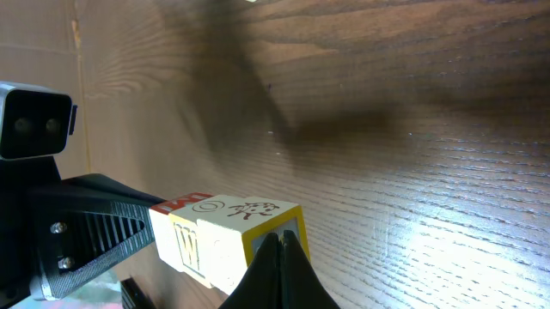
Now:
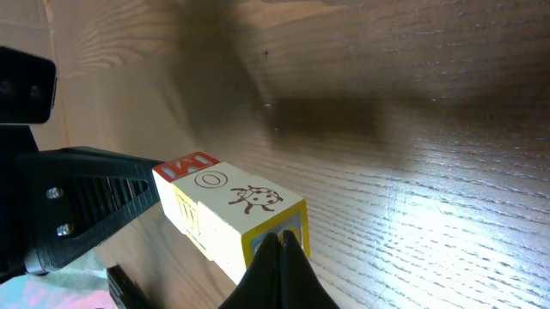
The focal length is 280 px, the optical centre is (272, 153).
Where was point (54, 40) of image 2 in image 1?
[80, 64]
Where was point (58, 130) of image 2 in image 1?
[79, 146]
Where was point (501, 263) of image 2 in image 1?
[472, 280]
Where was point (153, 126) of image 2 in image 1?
[168, 147]
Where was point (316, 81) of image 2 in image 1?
[313, 113]
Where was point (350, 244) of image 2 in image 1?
[343, 261]
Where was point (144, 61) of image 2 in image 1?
[162, 87]
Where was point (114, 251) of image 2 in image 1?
[128, 266]
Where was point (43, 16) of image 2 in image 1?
[72, 43]
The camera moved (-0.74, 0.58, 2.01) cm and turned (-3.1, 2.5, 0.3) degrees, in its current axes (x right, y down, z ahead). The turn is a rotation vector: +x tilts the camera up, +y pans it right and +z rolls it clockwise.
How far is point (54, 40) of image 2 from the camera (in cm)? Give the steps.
Match in image 1: (80, 64)
Lens distortion: small
With the camera's turn undone = (80, 64) rotated by (3.1, -2.5, -0.3) degrees = (57, 45)
Shift in y = 45 − 40 = 5 px, too small to triangulate
Depth ≈ 72.0 cm
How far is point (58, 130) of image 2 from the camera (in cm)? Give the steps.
Match in image 1: (79, 146)
Lens distortion: small
With the camera's turn undone = (79, 146) rotated by (3.1, -2.5, -0.3) degrees = (60, 131)
Shift in x = 60 − 58 = 2 px, too small to triangulate
Depth ≈ 78.4 cm
